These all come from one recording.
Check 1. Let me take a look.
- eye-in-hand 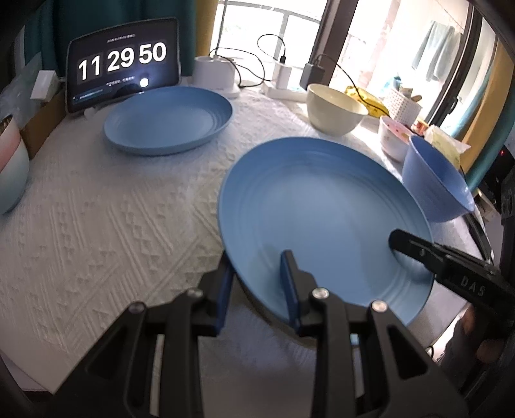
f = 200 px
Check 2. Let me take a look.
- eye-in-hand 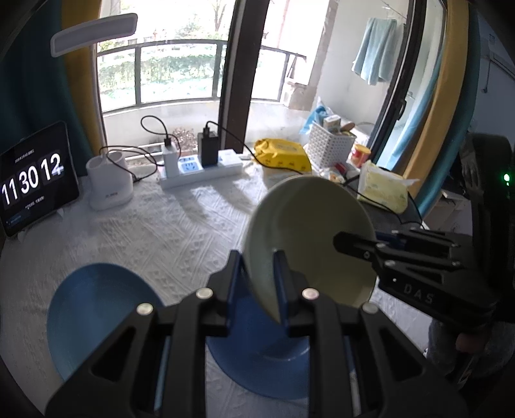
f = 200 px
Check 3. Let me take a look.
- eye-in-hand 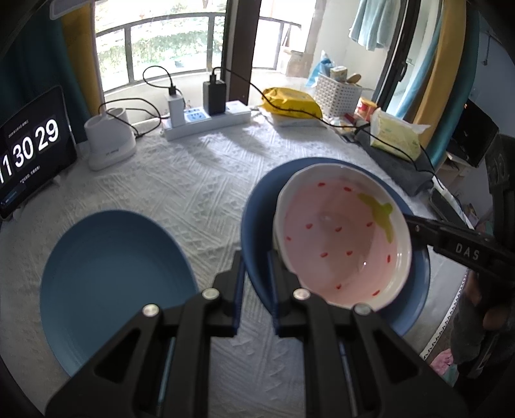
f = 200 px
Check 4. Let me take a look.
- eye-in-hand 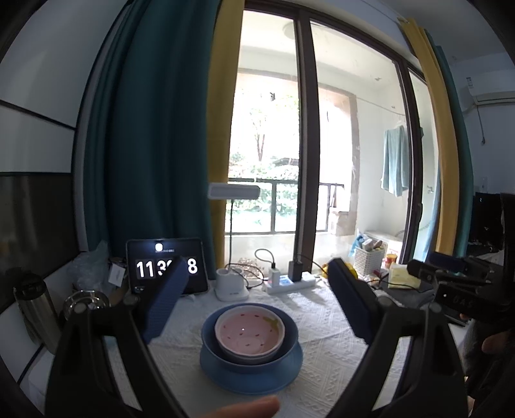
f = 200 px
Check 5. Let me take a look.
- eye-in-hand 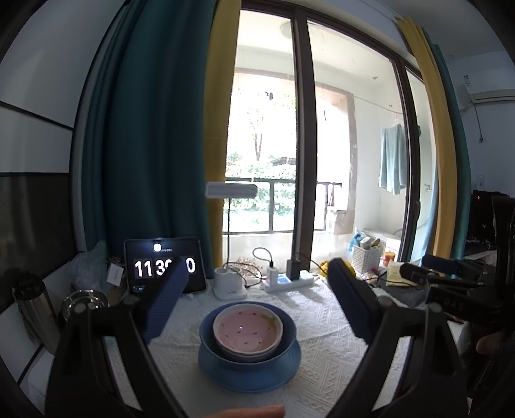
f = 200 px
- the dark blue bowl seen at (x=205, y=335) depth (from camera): 27.6 centimeters
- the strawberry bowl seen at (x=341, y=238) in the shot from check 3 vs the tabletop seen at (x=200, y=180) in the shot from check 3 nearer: the strawberry bowl
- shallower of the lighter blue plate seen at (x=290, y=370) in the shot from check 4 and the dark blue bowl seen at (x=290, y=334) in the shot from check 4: the lighter blue plate
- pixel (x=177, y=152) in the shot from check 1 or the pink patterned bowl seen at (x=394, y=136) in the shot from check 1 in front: pixel (x=177, y=152) in the shot from check 1
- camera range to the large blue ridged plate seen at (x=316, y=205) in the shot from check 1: 16.7 centimeters
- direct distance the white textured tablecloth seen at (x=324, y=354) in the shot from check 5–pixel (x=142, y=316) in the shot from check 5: 41.9 centimeters
